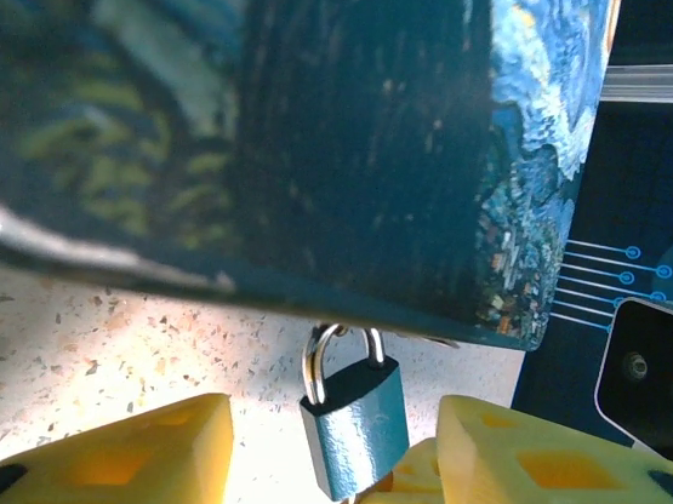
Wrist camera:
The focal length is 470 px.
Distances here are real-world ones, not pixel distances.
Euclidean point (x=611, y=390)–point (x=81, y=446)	157 mm
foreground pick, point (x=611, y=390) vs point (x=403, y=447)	point (x=403, y=447)
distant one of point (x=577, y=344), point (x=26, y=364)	point (x=577, y=344)
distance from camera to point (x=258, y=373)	159 mm
